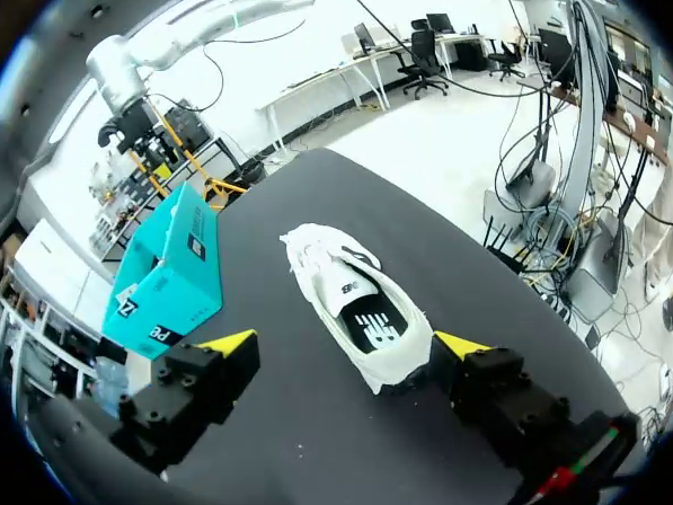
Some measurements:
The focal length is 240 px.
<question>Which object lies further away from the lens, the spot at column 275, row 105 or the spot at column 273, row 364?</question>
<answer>the spot at column 275, row 105</answer>
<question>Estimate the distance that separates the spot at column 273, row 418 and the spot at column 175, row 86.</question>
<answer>3.179 meters</answer>
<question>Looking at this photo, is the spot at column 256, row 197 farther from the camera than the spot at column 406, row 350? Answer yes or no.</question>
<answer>yes</answer>
